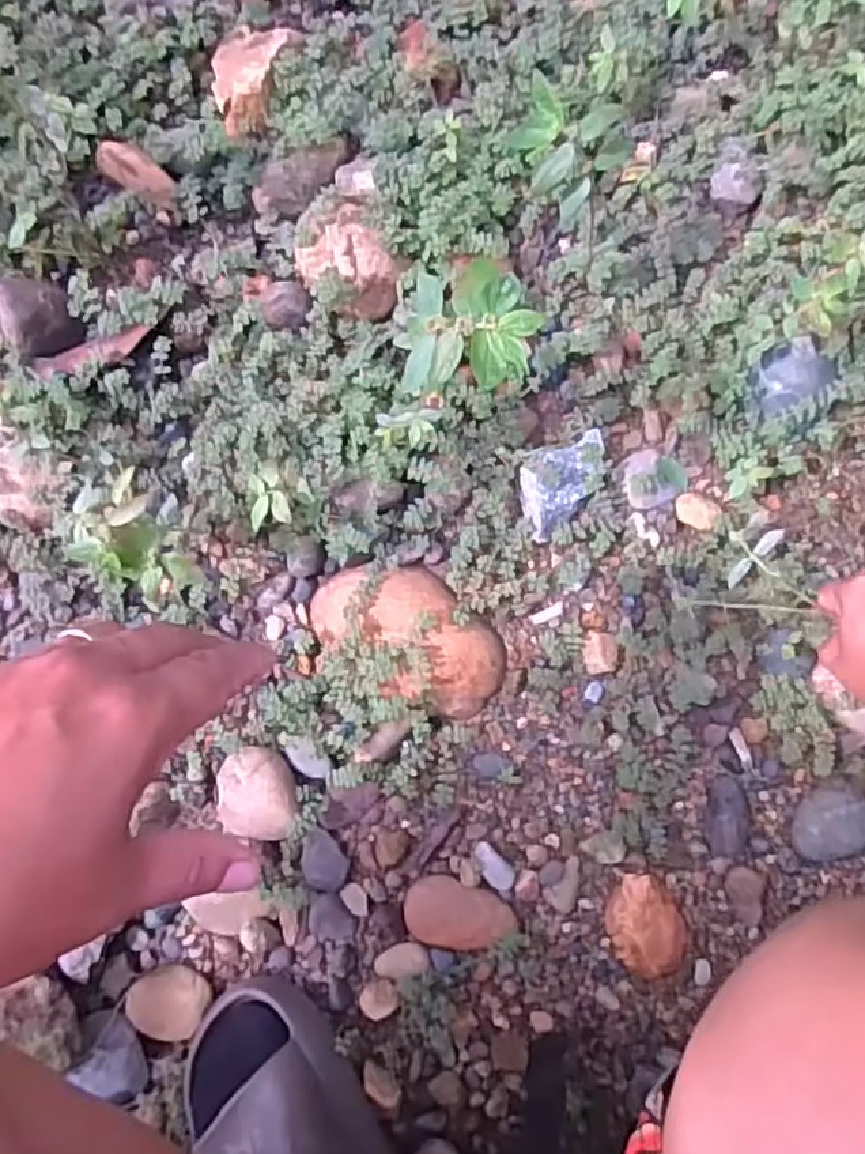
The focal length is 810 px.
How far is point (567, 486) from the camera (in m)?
0.522
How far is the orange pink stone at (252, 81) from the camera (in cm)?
56.4
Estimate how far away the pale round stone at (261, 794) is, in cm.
53.9
